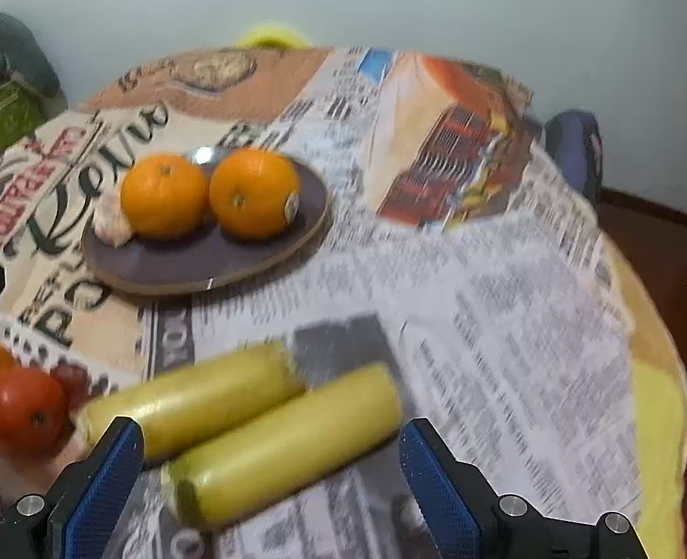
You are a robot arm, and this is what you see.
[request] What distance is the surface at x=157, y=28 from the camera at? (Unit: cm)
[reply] 109.0 centimetres
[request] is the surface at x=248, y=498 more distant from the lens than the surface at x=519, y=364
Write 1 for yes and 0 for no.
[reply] 0
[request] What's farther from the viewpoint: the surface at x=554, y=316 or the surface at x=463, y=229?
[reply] The surface at x=463, y=229
